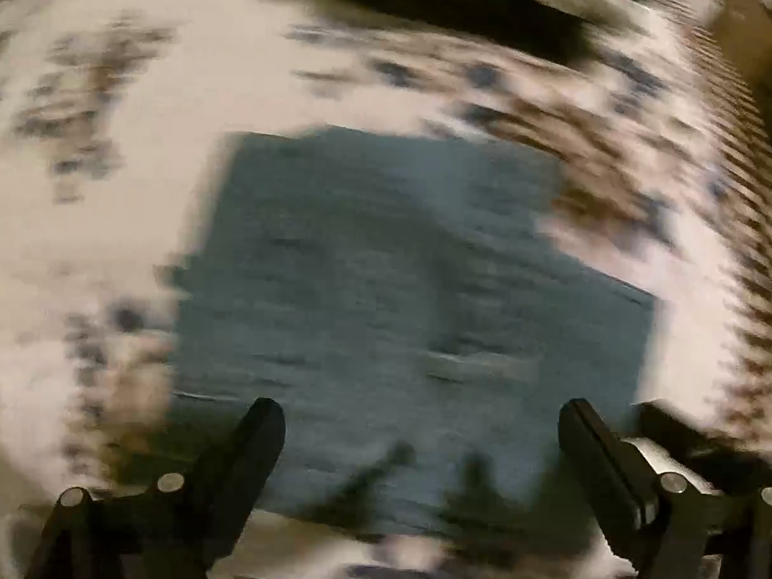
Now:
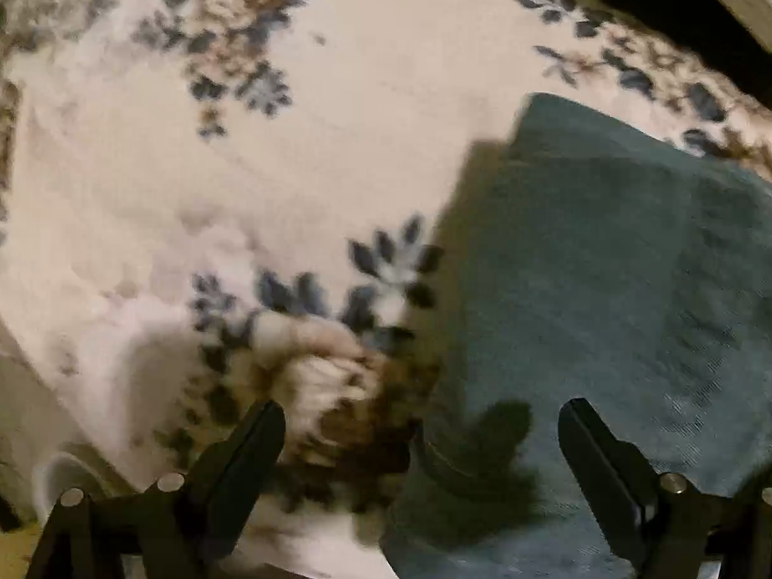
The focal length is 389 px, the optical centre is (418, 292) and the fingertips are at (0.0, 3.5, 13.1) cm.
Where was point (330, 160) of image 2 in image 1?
[153, 208]
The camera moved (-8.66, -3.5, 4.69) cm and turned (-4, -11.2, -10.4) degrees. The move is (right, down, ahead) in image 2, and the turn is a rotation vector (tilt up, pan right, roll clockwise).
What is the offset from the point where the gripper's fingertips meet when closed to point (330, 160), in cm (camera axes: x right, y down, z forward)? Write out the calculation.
In image 1: (153, 208)
Lens distortion: too large to triangulate
Estimated depth ≈ 22.4 cm
Right of the camera ≈ -5.4 cm
Down from the camera ≈ -8.1 cm
From the fingertips = (right, down, depth) − fingertips = (-5.4, -8.1, 22.4) − (0.0, 3.5, 13.1) = (-5.4, -11.6, 9.3) cm
If I closed now, would that point be between the fingertips? no
